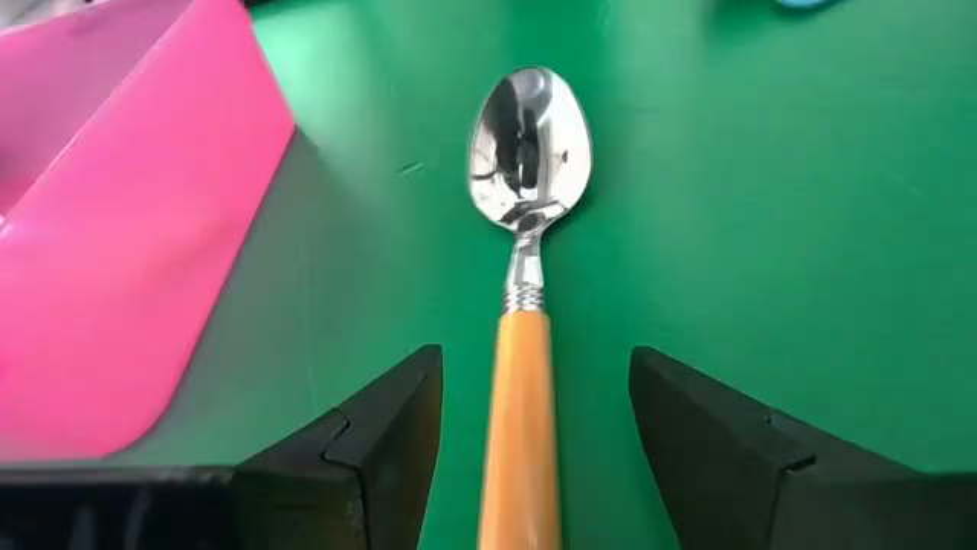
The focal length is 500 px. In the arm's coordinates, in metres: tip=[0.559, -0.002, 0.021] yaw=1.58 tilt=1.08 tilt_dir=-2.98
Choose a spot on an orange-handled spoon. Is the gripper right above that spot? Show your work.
Orange-handled spoon: at (524, 306)
Spot straight below the gripper: (543, 377)
Error right in the picture ≈ -0.004 m
Error up in the picture ≈ 0.020 m
Picture right, in the arm's axes = (cos(yaw), sin(yaw)) = (cos(1.58), sin(1.58)) = (-0.009, 1.000)
Picture up, in the arm's axes = (-sin(yaw), cos(yaw)) = (-1.000, -0.009)
Move = error right * picture right + error up * picture up = -0.004 * (-0.009, 1.000) + 0.020 * (-1.000, -0.009) = (-0.020, -0.004) m
Target = tip + move = (0.559, -0.002) + (-0.020, -0.004) = (0.539, -0.006) m
Distance to move = sqrt((-0.020)^2 + (-0.004)^2) = 0.02040 m
Lined up (within 0.02 m)? 0.02040 >= 0.02, so no
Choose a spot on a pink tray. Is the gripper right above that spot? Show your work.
Pink tray: at (106, 229)
Spot straight below the gripper: (543, 377)
Error right in the picture ≈ -0.116 m
Error up in the picture ≈ 0.044 m
Picture right, in the arm's axes = (cos(yaw), sin(yaw)) = (cos(1.58), sin(1.58)) = (-0.009, 1.000)
Picture up, in the arm's axes = (-sin(yaw), cos(yaw)) = (-1.000, -0.009)
Move = error right * picture right + error up * picture up = -0.116 * (-0.009, 1.000) + 0.044 * (-1.000, -0.009) = (-0.043, -0.116) m
Target = tip + move = (0.559, -0.002) + (-0.043, -0.116) = (0.516, -0.118) m
Distance to move = sqrt((-0.043)^2 + (-0.116)^2) = 0.124 m
Lined up (within 0.02 m)? 0.124 >= 0.02, so no
